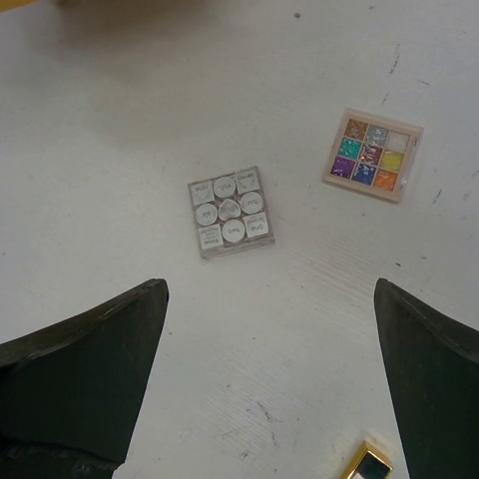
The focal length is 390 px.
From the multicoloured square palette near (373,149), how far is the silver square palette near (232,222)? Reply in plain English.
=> Around 14 centimetres, point to point.
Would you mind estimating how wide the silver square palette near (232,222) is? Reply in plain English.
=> 6 centimetres wide.
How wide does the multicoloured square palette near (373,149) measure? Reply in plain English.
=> 7 centimetres
